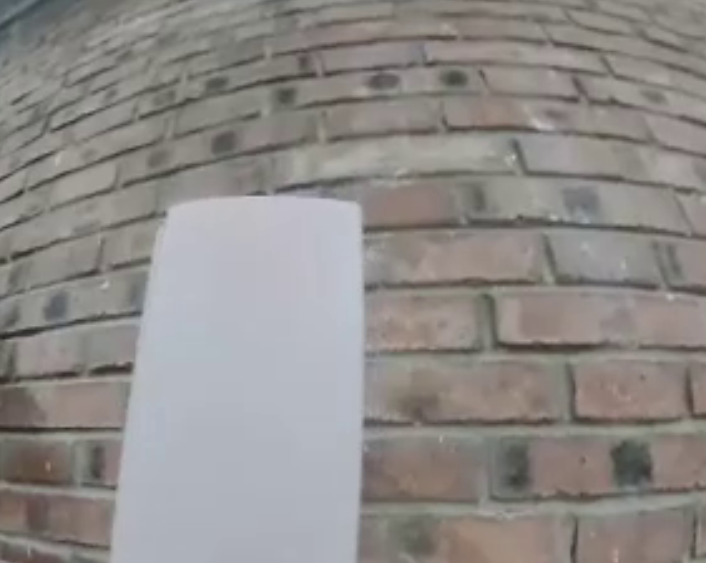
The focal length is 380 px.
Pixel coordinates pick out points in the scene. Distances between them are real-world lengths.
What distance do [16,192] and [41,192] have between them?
6.7 cm

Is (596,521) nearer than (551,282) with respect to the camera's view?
Yes

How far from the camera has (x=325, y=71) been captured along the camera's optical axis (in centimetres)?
47.3

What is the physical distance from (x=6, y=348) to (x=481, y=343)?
503 millimetres

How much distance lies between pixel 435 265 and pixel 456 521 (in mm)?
206

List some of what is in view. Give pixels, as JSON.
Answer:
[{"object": "folder", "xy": [237, 536]}]

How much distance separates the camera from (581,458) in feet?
0.863

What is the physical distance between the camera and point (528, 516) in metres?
0.244

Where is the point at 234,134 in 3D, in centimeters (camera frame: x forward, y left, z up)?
(43.3, 12.5, 17.2)

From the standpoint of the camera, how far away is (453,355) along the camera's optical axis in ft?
0.993

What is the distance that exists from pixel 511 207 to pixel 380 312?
162 mm

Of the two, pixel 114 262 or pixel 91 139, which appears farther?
pixel 91 139

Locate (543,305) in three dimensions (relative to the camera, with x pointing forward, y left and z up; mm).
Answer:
(321, -159, -13)

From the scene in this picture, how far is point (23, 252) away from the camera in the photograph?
39.3 cm

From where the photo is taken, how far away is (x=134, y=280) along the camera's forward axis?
1.157 feet

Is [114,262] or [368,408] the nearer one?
[368,408]

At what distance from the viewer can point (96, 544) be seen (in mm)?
229

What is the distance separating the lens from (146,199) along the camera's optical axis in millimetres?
401
